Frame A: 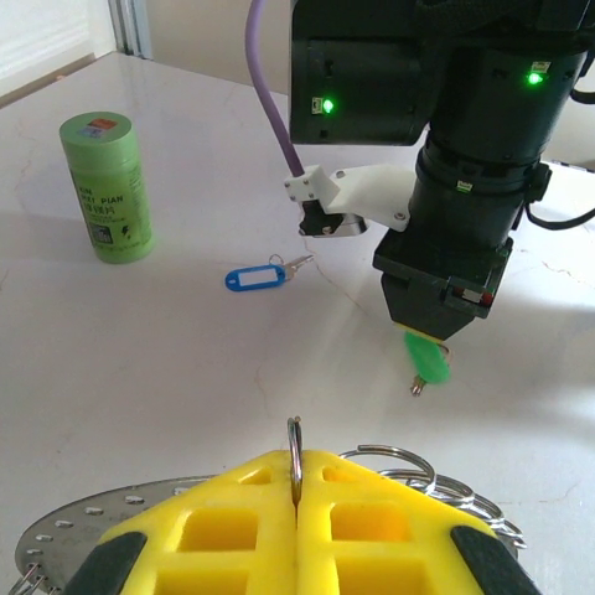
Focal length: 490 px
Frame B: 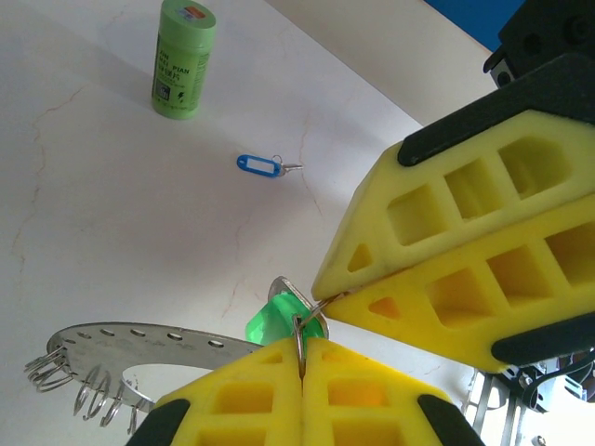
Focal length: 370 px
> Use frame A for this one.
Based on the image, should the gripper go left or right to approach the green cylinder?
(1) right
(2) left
(2) left
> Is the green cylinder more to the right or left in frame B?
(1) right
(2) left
(2) left
